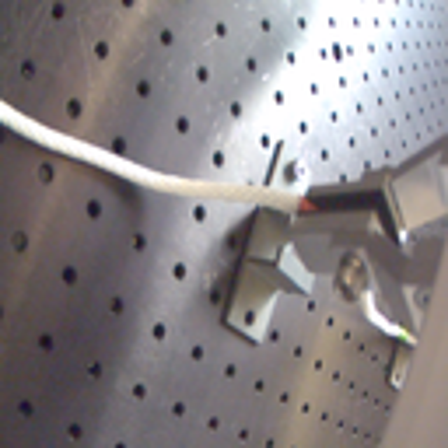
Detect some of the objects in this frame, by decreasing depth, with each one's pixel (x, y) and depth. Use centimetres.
- gray metal bracket: [271, 264]; 18.3 cm
- white cable: [15, 120]; 12.6 cm

